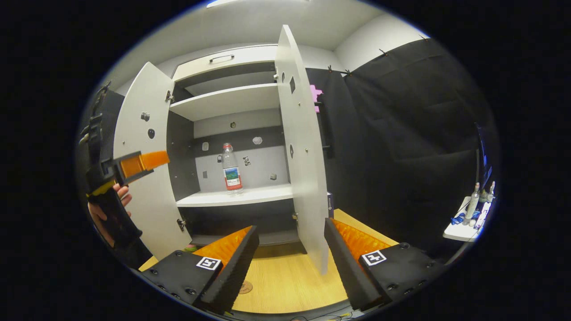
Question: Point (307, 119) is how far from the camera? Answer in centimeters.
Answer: Roughly 24.7cm.

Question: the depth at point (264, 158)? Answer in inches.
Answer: Roughly 32.7in.

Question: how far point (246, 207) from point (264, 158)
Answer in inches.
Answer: Roughly 14.4in.

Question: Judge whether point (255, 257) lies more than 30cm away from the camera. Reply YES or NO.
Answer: YES.

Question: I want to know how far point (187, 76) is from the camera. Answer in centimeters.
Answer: Roughly 42.0cm.

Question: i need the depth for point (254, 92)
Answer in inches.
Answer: Roughly 20.2in.

